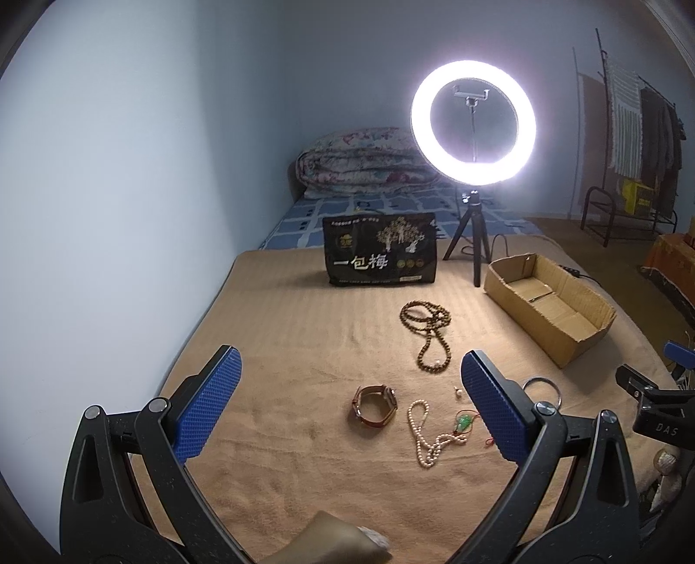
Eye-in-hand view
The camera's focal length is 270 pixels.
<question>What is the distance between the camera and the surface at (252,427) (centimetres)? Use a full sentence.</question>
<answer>The distance from the camera to the surface at (252,427) is 30.3 cm.</answer>
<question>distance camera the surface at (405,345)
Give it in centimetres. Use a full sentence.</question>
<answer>Relative to the camera, the surface at (405,345) sits at a depth of 42.0 cm.</answer>
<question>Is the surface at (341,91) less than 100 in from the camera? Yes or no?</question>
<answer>Yes</answer>
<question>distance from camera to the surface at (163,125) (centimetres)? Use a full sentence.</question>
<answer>The estimated depth of the surface at (163,125) from the camera is 37.7 cm.</answer>
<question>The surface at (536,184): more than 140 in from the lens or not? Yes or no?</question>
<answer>No</answer>
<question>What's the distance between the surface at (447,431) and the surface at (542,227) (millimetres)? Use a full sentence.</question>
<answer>The estimated distance from the surface at (542,227) to the surface at (447,431) is 1956 mm.</answer>
